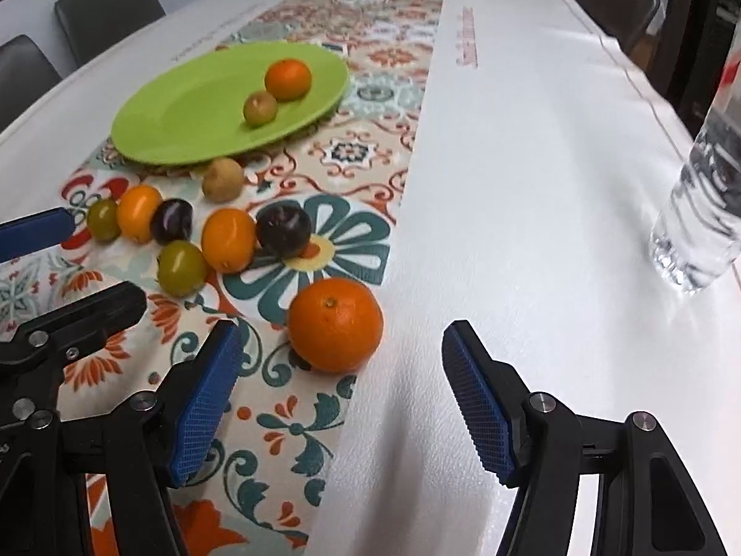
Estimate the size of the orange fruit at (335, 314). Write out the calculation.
Physical span ≈ 3.8 cm
Opposite edges: (335, 278), (335, 372)
Span in pixels = 372 − 278 = 94 px
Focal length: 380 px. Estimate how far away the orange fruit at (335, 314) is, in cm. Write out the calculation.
Distance from the camera = focal length × physical span ÷ span in pixels = 380 × 3.8 ÷ 94 = 15.4 cm
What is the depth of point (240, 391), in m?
0.152
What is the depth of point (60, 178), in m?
0.282
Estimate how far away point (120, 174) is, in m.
0.273
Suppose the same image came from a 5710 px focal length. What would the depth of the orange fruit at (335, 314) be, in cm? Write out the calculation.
Distance from the camera = focal length × physical span ÷ span in pixels = 5710 × 3.8 ÷ 94 = 230.8 cm
